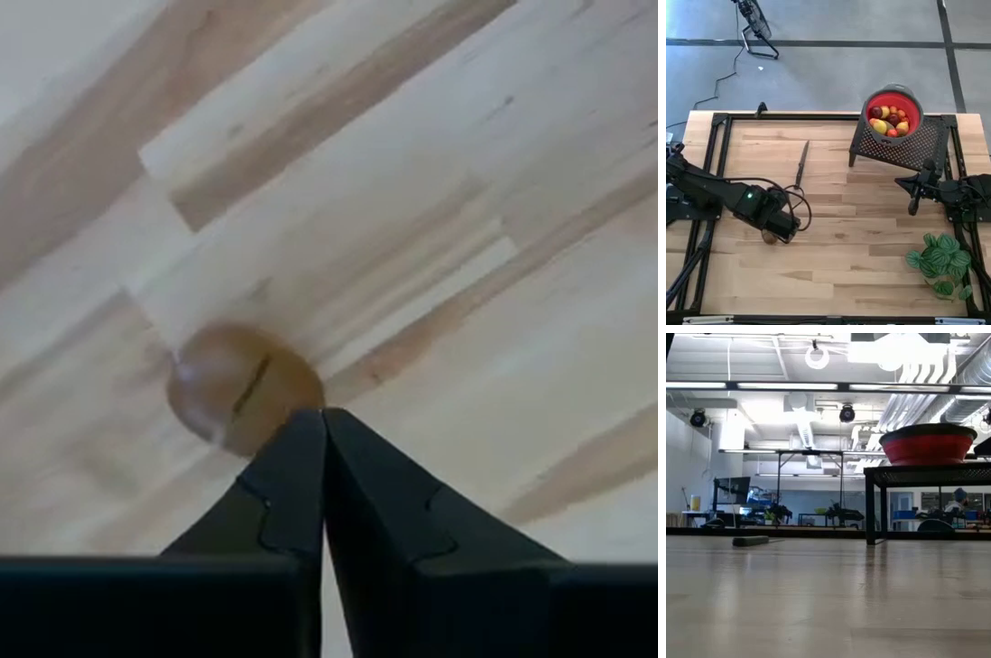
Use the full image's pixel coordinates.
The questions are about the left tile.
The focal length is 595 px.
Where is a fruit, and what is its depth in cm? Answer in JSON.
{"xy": [242, 386], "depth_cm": 23.5}
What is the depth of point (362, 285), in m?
0.266
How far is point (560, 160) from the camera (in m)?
0.253
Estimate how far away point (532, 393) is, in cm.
27.4
